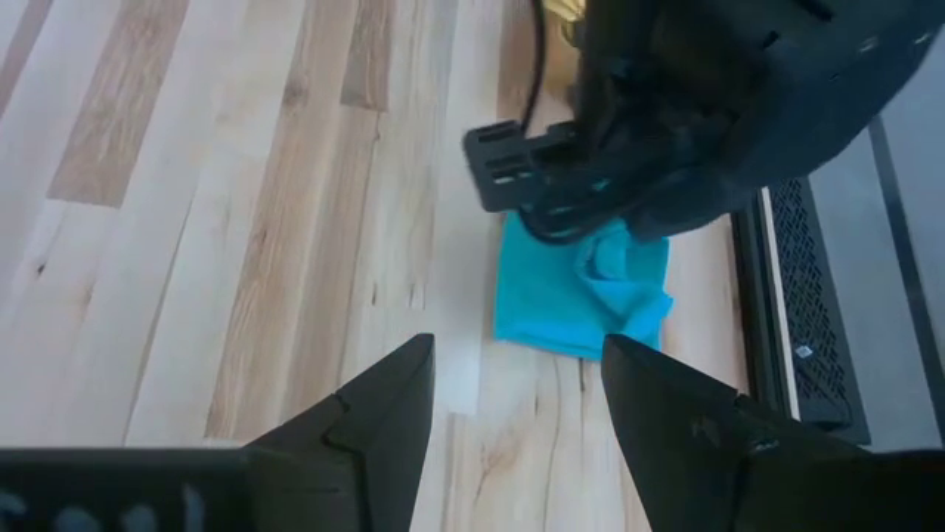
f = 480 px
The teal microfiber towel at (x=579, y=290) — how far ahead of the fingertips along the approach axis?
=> 239 mm
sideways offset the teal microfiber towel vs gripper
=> right: 68 mm
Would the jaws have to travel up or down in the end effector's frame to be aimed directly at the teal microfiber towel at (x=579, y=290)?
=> down
